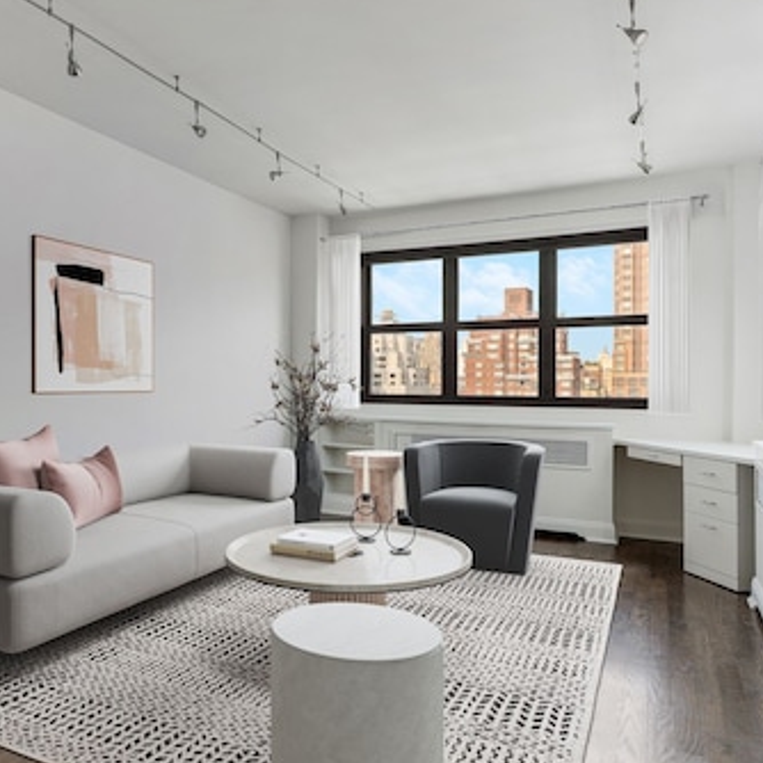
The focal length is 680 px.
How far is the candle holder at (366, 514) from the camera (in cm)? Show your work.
Opposite edges: (368, 491), (368, 543)
True span: about 23.6 cm
Span in the image = 543 - 491 = 52 px
Depth = focal length * true span / span in the image = 680 * 23.6 / 52 = 308.6 cm
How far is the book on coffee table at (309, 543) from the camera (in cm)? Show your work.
Opposite edges: (271, 542), (358, 547)
True span: about 36.8 cm
Span in the image = sqrt((358 - 271)^2 + (547 - 542)^2) = 87 px
Depth = focal length * true span / span in the image = 680 * 36.8 / 87 = 287.6 cm
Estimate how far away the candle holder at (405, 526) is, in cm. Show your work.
Opposite edges: (399, 509), (399, 555)
True span: about 20.8 cm
Span in the image = 555 - 509 = 46 px
Depth = focal length * true span / span in the image = 680 * 20.8 / 46 = 307.5 cm
